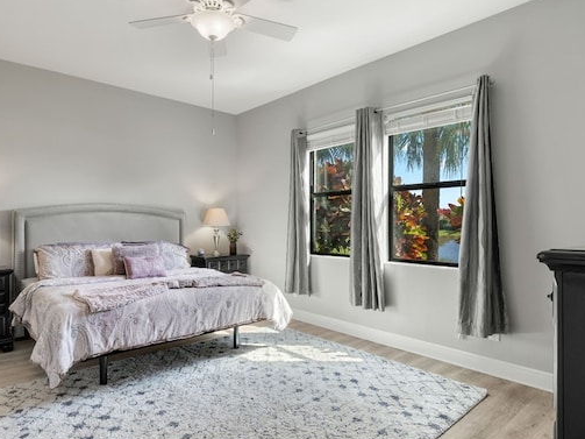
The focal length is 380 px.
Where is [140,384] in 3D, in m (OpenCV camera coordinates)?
(-1.15, 1.25, 2.74)

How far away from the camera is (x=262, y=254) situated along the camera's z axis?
5.39 metres

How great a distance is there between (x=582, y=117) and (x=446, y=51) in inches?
48.7

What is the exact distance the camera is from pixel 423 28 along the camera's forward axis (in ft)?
11.2

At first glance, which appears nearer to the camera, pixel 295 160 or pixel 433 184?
pixel 433 184

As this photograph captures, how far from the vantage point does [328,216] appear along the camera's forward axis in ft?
15.4

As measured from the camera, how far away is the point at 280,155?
16.8ft

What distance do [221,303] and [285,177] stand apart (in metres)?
2.31

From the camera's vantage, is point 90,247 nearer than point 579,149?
No

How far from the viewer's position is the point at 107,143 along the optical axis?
457cm

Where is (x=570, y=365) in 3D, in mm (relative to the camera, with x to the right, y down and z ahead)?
(712, 375, 1019)

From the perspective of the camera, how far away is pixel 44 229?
3.97 metres

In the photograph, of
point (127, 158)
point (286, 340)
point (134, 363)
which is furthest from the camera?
point (127, 158)

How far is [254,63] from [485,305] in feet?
10.4

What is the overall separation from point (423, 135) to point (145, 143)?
3.43 metres

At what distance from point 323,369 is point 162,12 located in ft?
10.6

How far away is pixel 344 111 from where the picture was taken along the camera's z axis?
433cm

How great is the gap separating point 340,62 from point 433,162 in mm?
1444

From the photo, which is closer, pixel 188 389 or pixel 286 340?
pixel 188 389

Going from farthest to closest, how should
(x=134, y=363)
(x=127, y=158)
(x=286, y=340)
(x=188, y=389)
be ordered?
(x=127, y=158), (x=286, y=340), (x=134, y=363), (x=188, y=389)

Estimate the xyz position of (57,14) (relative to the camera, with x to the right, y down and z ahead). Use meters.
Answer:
(-1.91, -1.66, 2.96)

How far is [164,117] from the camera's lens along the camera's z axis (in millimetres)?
5103

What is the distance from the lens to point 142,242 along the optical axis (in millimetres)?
4466
